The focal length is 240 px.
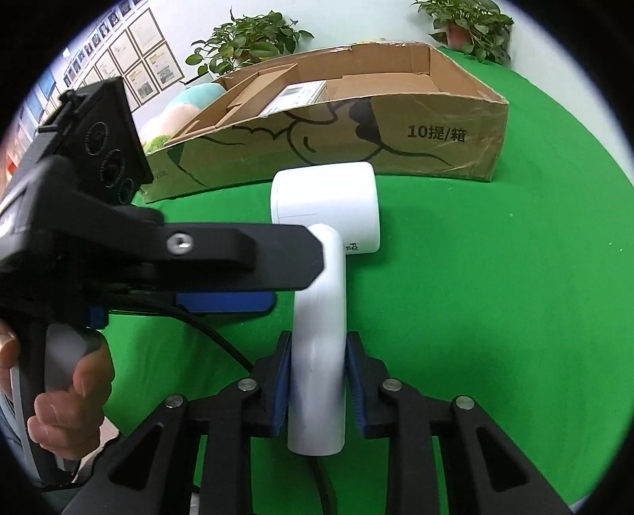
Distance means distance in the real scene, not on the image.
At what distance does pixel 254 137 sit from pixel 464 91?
0.238 m

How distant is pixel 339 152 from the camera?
0.182 meters

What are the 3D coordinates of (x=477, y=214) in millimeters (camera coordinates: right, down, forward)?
(121, -45, 153)

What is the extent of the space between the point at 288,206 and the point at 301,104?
0.579 feet

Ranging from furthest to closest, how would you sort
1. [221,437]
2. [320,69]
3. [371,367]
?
1. [320,69]
2. [371,367]
3. [221,437]

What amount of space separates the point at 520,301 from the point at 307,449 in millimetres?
151

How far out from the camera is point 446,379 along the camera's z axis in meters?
0.108

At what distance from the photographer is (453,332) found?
11.9 centimetres

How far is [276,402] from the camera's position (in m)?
0.079

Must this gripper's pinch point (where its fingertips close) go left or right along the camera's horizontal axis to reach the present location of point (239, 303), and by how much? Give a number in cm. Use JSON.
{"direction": "left", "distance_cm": 5.2}

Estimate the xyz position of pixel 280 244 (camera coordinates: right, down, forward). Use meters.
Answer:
(-0.013, -0.010, 0.083)

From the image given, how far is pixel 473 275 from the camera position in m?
0.132

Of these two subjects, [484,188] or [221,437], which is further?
[484,188]

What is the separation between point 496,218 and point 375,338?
131 millimetres

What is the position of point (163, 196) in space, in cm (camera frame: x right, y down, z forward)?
(-20.0, -10.1, 25.9)

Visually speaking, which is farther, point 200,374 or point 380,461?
point 200,374

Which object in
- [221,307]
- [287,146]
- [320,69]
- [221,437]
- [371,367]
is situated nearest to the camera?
[221,437]

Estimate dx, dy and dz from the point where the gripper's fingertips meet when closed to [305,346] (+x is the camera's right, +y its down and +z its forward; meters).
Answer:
(-0.007, -0.002, -0.017)

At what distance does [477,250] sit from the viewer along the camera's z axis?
13.9 centimetres

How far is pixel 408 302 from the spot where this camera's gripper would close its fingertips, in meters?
0.056

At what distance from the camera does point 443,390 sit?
4.17 inches

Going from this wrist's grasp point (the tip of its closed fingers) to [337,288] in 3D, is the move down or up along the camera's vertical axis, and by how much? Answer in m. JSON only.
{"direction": "up", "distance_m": 0.029}

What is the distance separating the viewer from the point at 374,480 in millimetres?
90

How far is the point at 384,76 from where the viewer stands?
0.325 metres

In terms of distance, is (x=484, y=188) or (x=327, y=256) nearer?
(x=327, y=256)

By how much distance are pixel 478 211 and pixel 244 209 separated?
7.84 inches

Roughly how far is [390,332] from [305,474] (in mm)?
94
